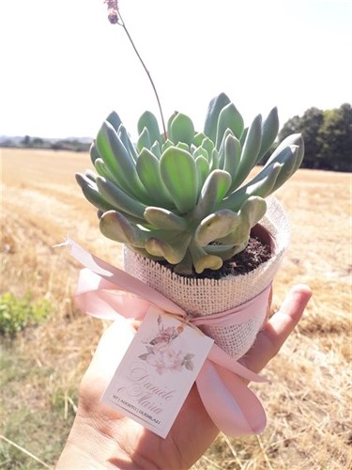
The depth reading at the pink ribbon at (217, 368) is 409 millimetres.
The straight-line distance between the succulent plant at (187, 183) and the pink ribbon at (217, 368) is 102 millimetres.
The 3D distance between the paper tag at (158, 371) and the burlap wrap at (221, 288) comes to 51 millimetres.
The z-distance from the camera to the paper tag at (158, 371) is 392 millimetres.
